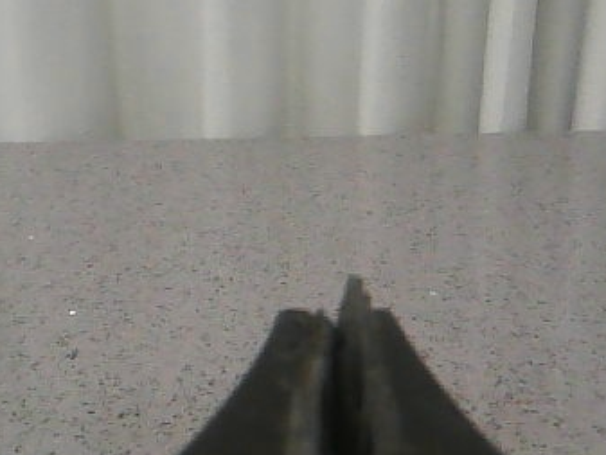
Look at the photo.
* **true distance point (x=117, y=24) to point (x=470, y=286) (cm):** 38
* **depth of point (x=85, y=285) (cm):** 52
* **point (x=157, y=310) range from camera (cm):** 49
